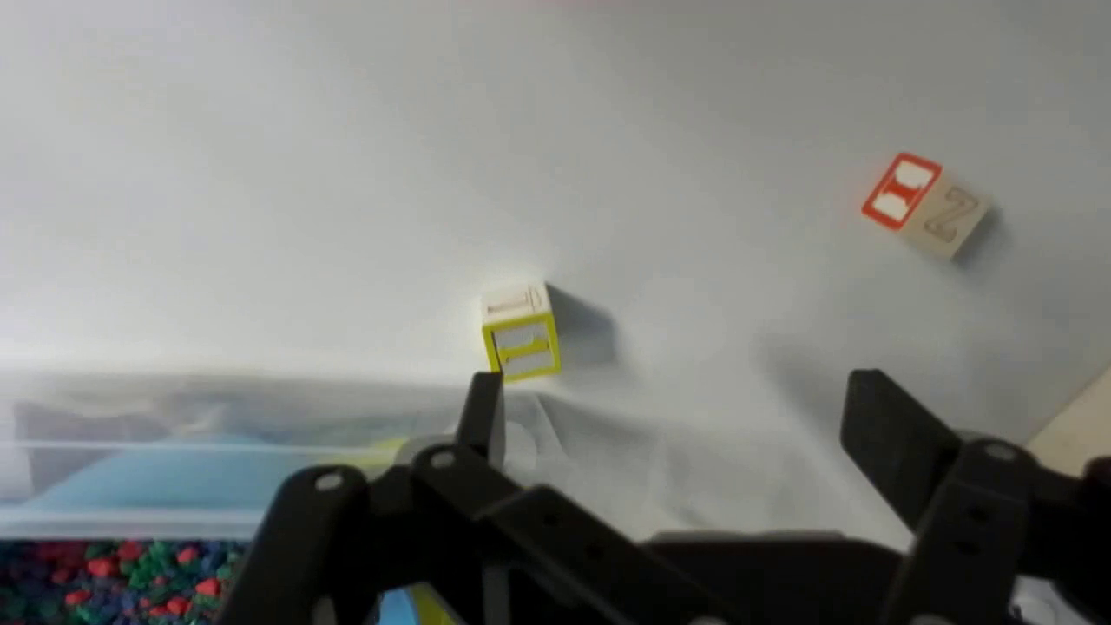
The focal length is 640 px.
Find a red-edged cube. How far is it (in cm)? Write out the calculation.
Position in the image: (924, 205)
Edge pixels: (881, 176), (971, 237)
Size in pixels = √((971 − 881)² + (237 − 176)²) = 109 px
Actual size ≈ 4.5 cm
Depth = focal length × actual size ÷ size in pixels = 640 × 4.5 ÷ 109 = 26.4 cm
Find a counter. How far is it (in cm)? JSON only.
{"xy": [346, 200], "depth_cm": 26.0}
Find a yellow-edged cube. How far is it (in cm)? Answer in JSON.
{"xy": [522, 332], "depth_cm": 26.3}
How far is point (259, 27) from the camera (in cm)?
22.9
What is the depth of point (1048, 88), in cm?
27.4
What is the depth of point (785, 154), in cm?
27.4
